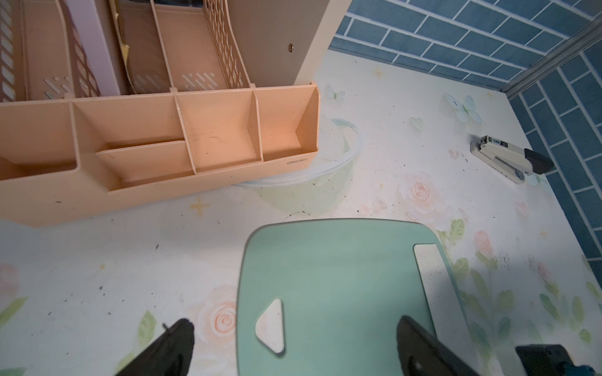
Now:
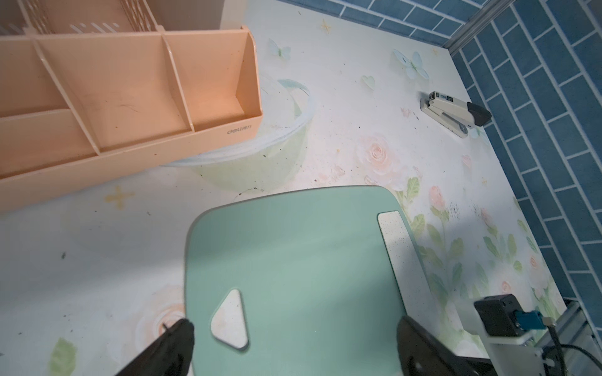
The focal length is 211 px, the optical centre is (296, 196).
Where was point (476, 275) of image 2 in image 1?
[528, 337]
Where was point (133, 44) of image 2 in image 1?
[233, 97]
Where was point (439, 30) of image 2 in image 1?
[496, 75]
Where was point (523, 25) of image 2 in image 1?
[595, 74]
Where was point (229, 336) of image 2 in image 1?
[269, 340]
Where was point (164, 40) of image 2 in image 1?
[254, 93]
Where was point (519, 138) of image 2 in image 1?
[590, 191]
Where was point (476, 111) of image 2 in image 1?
[534, 159]
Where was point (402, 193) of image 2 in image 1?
[445, 234]
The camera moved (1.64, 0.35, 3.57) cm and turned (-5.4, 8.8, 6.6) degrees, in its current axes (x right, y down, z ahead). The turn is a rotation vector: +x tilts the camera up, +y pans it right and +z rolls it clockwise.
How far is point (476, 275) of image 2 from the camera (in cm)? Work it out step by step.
Same point in image 1: (528, 337)
Lens distortion: small, but non-square pixels can throw off triangulation
Depth: about 39.7 cm
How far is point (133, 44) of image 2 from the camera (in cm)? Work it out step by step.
Same point in image 1: (233, 97)
Lens distortion: small, but non-square pixels can throw off triangulation
Depth: about 17.0 cm
